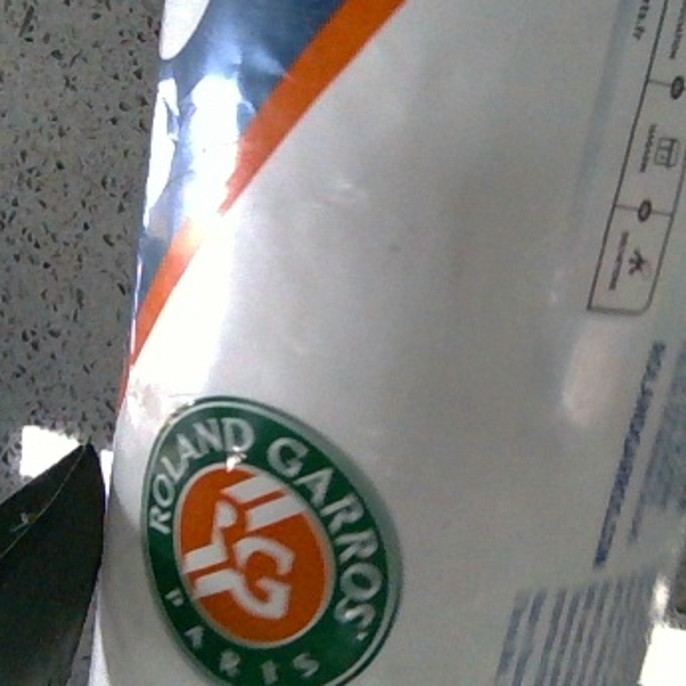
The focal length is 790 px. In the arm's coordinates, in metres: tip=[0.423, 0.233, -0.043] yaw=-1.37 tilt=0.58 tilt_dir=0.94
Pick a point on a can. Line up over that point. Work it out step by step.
Can: pixel (496, 207)
Where the gripper would land: (419, 473)
Offset right in the picture ≈ 0.014 m
Offset up in the picture ≈ 0.034 m
Picture right, in the arm's axes = (cos(yaw), sin(yaw)) = (cos(-1.37), sin(-1.37)) = (0.199, -0.980)
Picture up, in the arm's axes = (-sin(yaw), cos(yaw)) = (0.980, 0.199)
Move = offset right · picture right + offset up · picture up = 0.014 · (0.199, -0.980) + 0.034 · (0.980, 0.199) = (0.036, -0.007) m
Goal = tip + move = (0.423, 0.233) + (0.036, -0.007) = (0.459, 0.226) m
Distance to move = √(0.036² + (-0.007)²) = 0.037 m
Lined up before moving (within 0.02 m)? 0.037 ≥ 0.02, so no
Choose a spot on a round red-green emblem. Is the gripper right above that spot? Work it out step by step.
Round red-green emblem: pixel (267, 551)
Where the gripper would land: (419, 473)
Offset right in the picture ≈ -0.006 m
Offset up in the picture ≈ -0.001 m
Picture right, in the arm's axes = (cos(yaw), sin(yaw)) = (cos(-1.37), sin(-1.37)) = (0.199, -0.980)
Picture up, in the arm's axes = (-sin(yaw), cos(yaw)) = (0.980, 0.199)
Move = offset right · picture right + offset up · picture up = -0.006 · (0.199, -0.980) + (-0.001) · (0.980, 0.199) = (-0.002, 0.006) m
Goal = tip + move = (0.423, 0.233) + (-0.002, 0.006) = (0.421, 0.239) m
Distance to move = √((-0.002)² + 0.006²) = 0.006 m
Lined up (within 0.02 m)? 0.006 < 0.02, so yes
